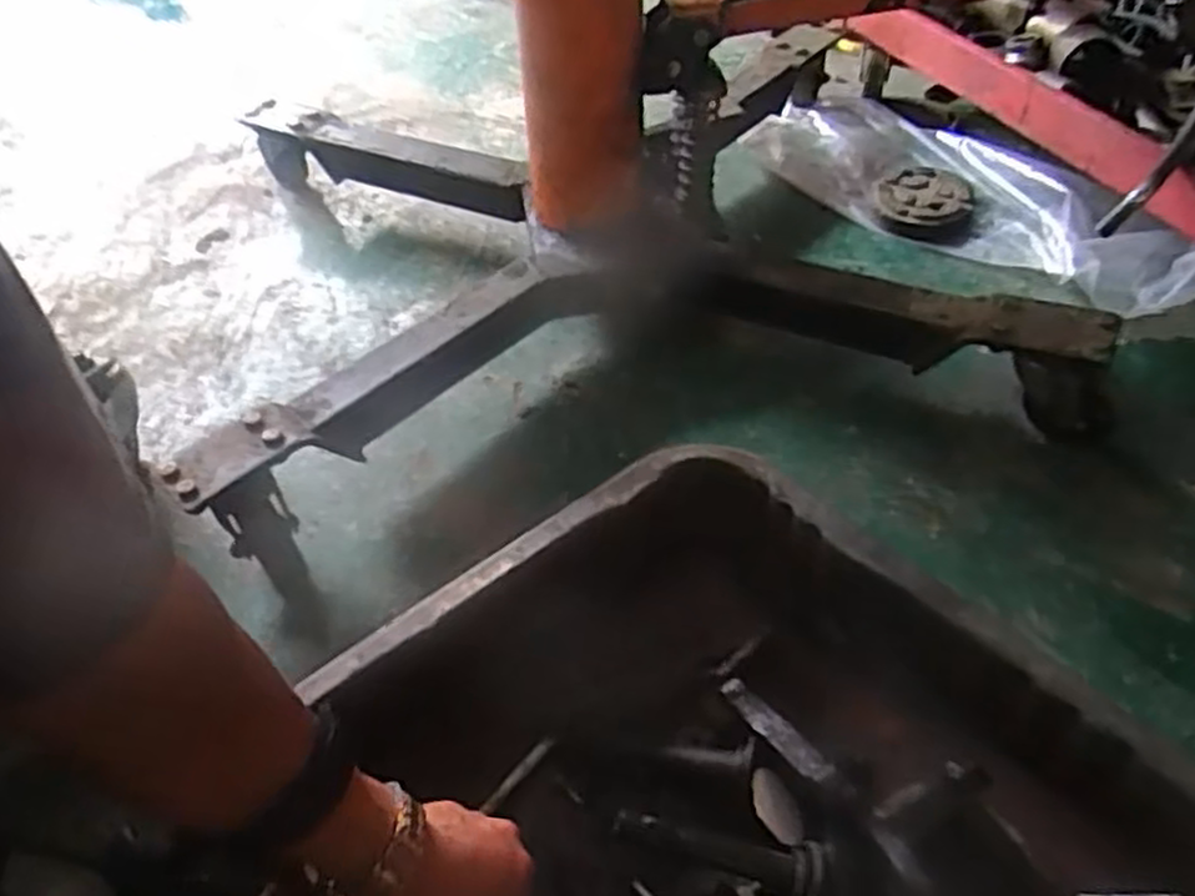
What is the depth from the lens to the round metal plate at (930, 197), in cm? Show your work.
Opposite edges: (872, 193), (974, 200)
Real size across the line of sight ≈ 11.8 cm
Apparent size = sqrt((974 - 872)^2 + (200 - 193)^2) = 102 px
Focal length ≈ 900 px
Distance = focal length * real size / apparent size = 900 * 11.8 / 102 = 104.1 cm
